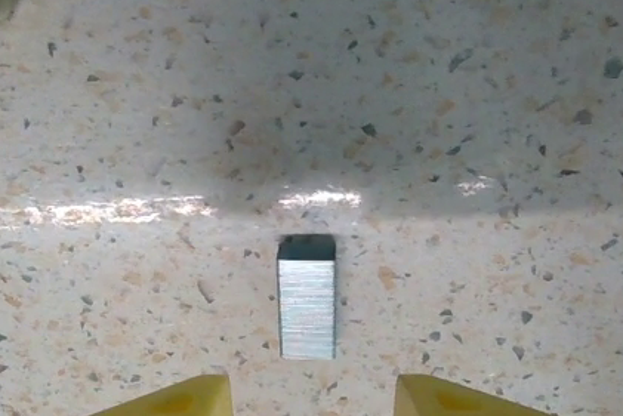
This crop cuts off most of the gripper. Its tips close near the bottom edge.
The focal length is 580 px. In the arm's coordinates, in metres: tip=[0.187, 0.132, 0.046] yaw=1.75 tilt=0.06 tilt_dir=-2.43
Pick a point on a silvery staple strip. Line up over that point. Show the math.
Silvery staple strip: at (307, 256)
Spot straight below the gripper: (316, 288)
Gap right in the picture ≈ -0.002 m
Gap up in the picture ≈ 0.007 m
Picture right, in the arm's axes = (cos(yaw), sin(yaw)) = (cos(1.75), sin(1.75)) = (-0.178, 0.984)
Picture up, in the arm's axes = (-sin(yaw), cos(yaw)) = (-0.984, -0.178)
Move = gap right × picture right + gap up × picture up = -0.002 × (-0.178, 0.984) + 0.007 × (-0.984, -0.178) = (-0.007, -0.003) m
New position = tip + move = (0.187, 0.132) + (-0.007, -0.003) = (0.180, 0.129) m
Distance to move = √((-0.007)² + (-0.003)²) = 0.008 m
Lined up before the move (within 0.02 m)? 0.008 < 0.02, so yes
